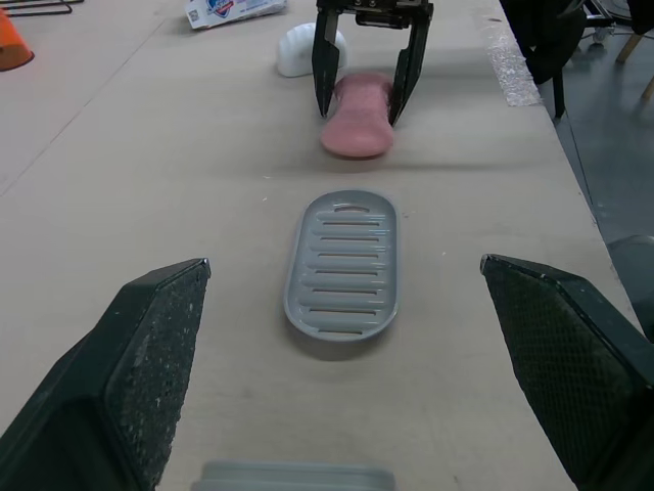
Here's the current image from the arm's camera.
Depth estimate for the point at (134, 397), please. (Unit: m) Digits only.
0.063
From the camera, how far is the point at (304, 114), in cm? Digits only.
31.9
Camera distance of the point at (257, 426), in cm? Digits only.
16.7
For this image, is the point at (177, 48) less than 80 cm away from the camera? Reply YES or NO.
YES
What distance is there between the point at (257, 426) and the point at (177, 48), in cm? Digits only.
42.7
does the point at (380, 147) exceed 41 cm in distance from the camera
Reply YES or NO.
NO
